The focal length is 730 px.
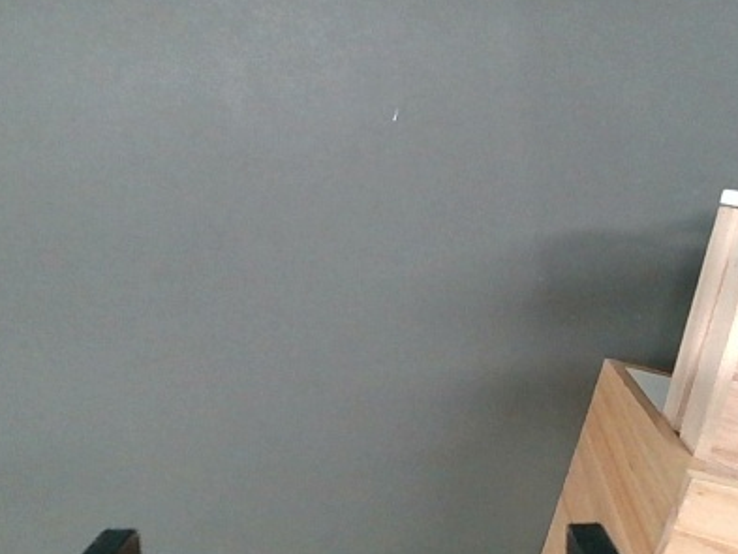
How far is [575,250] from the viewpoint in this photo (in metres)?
0.56

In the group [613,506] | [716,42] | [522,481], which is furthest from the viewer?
[522,481]

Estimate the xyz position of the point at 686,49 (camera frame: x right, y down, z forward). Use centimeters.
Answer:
(23.2, -16.6, 52.4)

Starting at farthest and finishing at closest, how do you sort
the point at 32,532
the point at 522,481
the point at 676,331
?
the point at 32,532, the point at 522,481, the point at 676,331

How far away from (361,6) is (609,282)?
0.28m

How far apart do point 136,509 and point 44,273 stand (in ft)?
0.73

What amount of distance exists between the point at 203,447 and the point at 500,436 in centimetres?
25.4

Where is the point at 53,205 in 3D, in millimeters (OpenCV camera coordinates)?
(-252, -57, 596)

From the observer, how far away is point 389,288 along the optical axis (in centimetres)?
58.4

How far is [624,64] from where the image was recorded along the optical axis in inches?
20.88

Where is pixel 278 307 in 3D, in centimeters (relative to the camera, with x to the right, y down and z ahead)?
(-7.2, 2.5, 59.6)

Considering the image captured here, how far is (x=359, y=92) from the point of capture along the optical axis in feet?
1.82

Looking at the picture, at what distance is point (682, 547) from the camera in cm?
38.1

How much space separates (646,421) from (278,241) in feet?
1.00

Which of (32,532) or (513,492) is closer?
(513,492)

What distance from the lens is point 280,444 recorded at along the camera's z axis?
2.041 feet

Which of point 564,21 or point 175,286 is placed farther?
point 175,286

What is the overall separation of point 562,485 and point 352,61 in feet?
1.27

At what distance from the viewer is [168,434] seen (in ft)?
2.07

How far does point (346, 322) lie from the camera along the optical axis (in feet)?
1.95

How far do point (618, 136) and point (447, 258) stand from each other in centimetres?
15.8

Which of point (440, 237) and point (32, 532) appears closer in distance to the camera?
point (440, 237)

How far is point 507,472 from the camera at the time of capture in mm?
608
